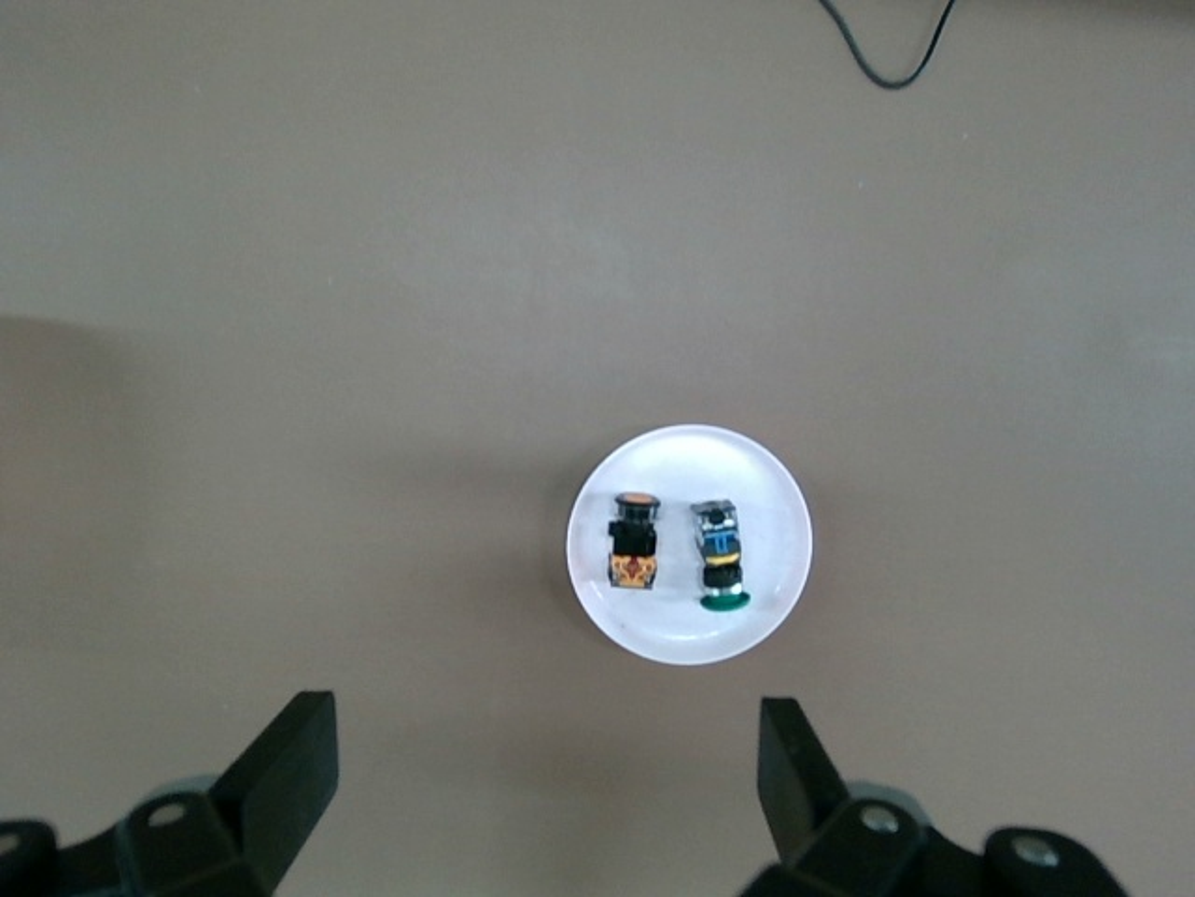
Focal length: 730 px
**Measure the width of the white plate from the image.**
186 mm

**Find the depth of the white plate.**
552 mm

